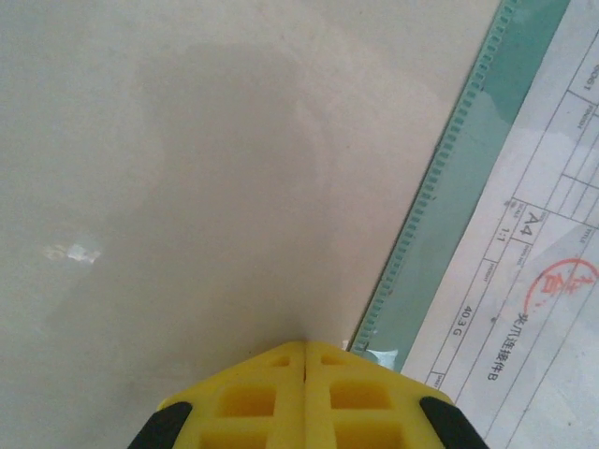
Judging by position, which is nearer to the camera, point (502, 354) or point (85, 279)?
point (85, 279)

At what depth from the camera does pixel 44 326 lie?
0.263ft

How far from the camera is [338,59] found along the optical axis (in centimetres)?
7.6

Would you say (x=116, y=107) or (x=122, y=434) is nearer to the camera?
(x=116, y=107)

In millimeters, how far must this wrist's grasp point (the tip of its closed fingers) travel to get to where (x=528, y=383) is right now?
74

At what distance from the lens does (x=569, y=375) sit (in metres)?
0.12

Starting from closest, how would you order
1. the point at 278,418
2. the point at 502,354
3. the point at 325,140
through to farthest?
1. the point at 278,418
2. the point at 325,140
3. the point at 502,354

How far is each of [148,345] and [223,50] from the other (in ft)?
0.22

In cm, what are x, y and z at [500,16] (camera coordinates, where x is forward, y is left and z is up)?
(8.0, -4.4, 4.6)

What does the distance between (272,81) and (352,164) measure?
0.081 ft

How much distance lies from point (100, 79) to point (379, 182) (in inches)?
2.41

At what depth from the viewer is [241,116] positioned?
76 millimetres

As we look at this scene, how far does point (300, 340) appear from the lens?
9.4 cm

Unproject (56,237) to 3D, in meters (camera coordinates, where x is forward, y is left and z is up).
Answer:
(0.076, 0.050, -0.003)

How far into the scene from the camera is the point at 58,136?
0.231ft

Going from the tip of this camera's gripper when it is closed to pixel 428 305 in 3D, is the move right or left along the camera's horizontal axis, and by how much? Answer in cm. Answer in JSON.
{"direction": "right", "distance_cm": 3.3}

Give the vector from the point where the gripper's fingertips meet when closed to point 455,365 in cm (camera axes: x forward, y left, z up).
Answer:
(1.2, -4.3, -0.6)

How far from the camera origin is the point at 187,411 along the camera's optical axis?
0.202 ft

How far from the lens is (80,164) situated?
73mm

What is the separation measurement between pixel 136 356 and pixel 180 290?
0.065 ft

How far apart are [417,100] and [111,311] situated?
0.08 meters

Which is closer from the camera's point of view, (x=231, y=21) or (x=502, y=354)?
(x=231, y=21)

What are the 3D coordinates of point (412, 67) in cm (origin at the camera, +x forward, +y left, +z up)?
(8.0, -2.4, 3.4)

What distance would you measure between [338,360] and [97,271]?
0.06 metres

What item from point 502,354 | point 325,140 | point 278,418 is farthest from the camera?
point 502,354

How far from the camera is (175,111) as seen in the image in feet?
0.24

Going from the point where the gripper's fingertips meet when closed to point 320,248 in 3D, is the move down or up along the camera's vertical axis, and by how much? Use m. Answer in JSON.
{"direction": "up", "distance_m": 0.029}
